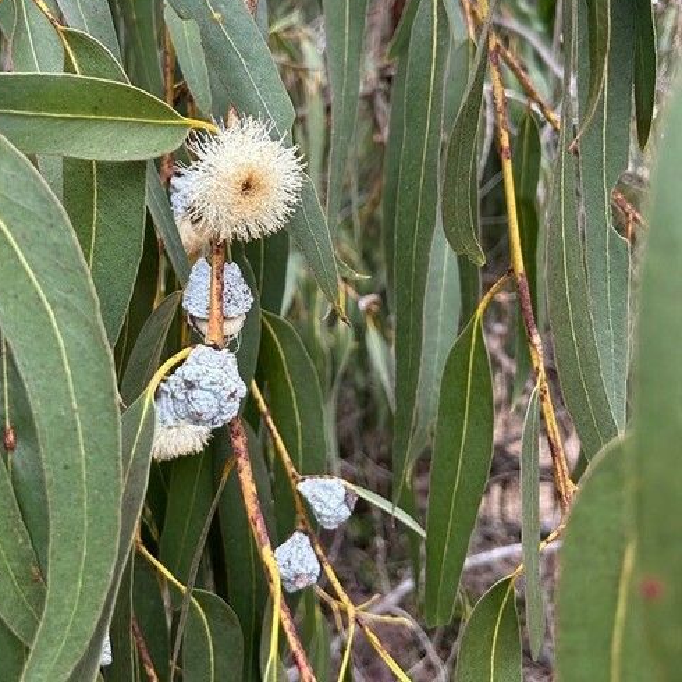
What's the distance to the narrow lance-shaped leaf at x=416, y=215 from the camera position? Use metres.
Around 0.551 m
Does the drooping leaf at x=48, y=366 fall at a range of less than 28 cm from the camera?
No
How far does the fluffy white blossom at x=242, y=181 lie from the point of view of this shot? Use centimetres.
Around 44.6 cm
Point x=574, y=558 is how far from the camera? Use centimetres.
Around 31.0 cm
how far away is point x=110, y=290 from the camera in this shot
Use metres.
Around 0.432 m
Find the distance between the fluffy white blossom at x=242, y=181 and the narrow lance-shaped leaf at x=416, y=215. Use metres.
Around 0.120 m
